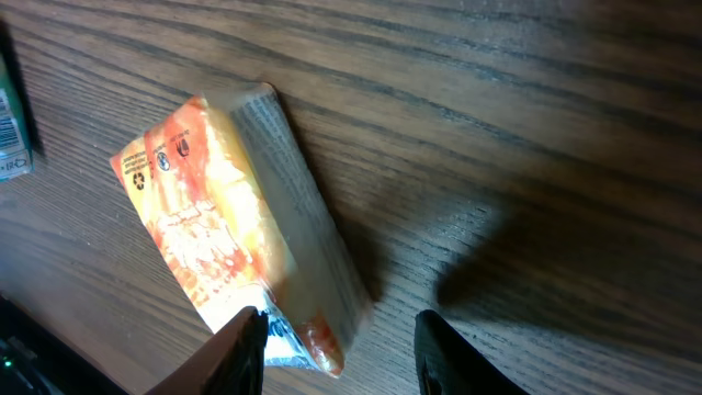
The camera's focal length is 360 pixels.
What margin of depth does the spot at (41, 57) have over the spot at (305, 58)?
It's 0.056 m farther away.
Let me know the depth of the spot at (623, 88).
0.058 m.
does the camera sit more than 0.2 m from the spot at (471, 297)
No
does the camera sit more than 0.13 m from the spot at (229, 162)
No
